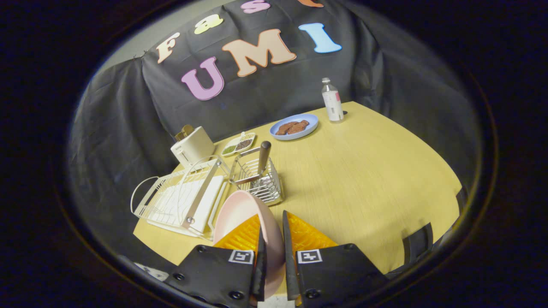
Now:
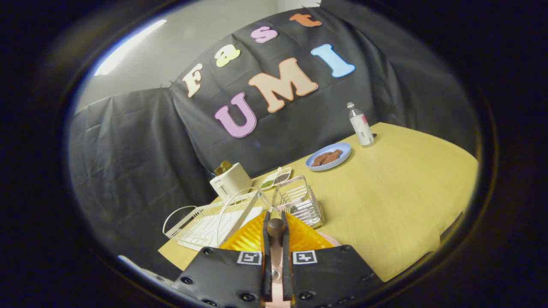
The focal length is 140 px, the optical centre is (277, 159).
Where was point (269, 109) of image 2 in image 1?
[239, 74]
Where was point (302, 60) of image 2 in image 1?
[287, 32]
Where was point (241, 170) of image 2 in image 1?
[203, 134]
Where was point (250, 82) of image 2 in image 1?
[224, 47]
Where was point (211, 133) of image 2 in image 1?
[176, 96]
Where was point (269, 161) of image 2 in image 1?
[233, 124]
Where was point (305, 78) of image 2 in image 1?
[285, 48]
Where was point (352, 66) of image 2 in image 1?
[339, 46]
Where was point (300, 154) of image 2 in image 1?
[266, 120]
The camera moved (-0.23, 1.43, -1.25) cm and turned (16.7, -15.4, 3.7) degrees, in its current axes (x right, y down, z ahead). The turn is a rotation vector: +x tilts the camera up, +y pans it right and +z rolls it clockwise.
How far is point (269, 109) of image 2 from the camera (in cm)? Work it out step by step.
Same point in image 1: (239, 74)
Lens distortion: too large to triangulate
Depth ≈ 84.3 cm
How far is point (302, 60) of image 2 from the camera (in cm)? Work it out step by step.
Same point in image 1: (287, 32)
Lens distortion: too large to triangulate
Depth ≈ 64.4 cm
